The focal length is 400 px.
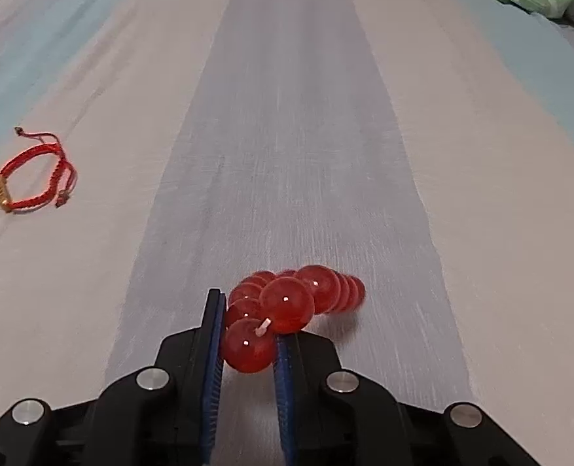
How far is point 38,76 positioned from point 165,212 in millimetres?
252

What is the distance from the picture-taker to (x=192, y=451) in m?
0.061

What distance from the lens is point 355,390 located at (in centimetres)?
7.5

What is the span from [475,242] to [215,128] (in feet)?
0.566

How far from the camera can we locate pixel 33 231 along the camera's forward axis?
0.643 feet

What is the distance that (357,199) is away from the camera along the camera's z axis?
213 mm

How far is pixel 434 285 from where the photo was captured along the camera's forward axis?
178 mm

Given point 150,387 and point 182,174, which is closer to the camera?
point 150,387

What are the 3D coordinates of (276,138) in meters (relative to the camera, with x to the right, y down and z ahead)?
(-0.006, -0.059, 0.246)

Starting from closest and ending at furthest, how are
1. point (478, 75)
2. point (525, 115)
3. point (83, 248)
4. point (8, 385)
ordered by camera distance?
point (8, 385) → point (83, 248) → point (525, 115) → point (478, 75)

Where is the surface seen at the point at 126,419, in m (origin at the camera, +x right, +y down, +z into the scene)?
(-0.027, 0.033, 0.061)

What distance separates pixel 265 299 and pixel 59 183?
18.5 centimetres

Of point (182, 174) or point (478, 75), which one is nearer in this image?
point (182, 174)

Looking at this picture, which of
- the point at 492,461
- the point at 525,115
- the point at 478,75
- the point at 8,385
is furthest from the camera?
the point at 478,75

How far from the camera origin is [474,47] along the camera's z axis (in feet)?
1.121

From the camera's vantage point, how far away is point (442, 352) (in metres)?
0.158

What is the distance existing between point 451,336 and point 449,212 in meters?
0.073

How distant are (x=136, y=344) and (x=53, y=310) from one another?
4.8cm

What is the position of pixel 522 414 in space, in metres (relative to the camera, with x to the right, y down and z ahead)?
(0.100, 0.077, 0.136)

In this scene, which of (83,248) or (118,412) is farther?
(83,248)

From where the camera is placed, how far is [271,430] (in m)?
0.139

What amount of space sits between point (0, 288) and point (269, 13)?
1.187 feet

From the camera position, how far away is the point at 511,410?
0.138 m
